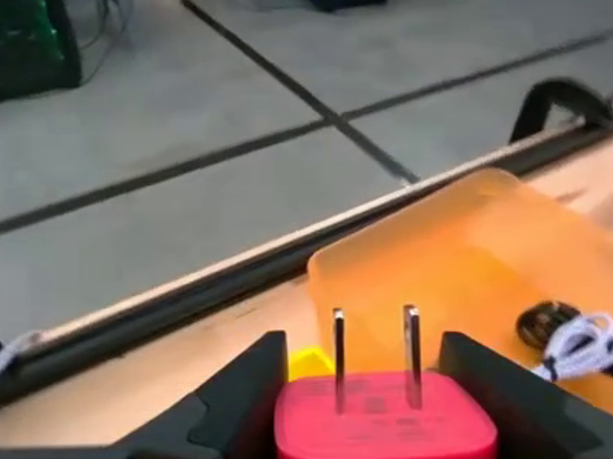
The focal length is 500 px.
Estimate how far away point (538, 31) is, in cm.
297.2
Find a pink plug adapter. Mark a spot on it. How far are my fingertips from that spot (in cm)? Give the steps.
Where the fingertips would meet: pixel (372, 357), depth: about 11.0 cm
Pink plug adapter: pixel (386, 436), depth: about 7.1 cm
Forward = object depth - fingertip depth = 7.1 - 11.0 = -3.9 cm
Right of the fingertips: about -0.2 cm
Down from the fingertips: about 0.5 cm
Distance = sqrt(forward^2 + right^2 + down^2) = sqrt((-3.9)^2 + (-0.2)^2 + 0.5^2) = 3.9 cm
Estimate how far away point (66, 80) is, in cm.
223.8
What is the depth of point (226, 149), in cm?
196.1
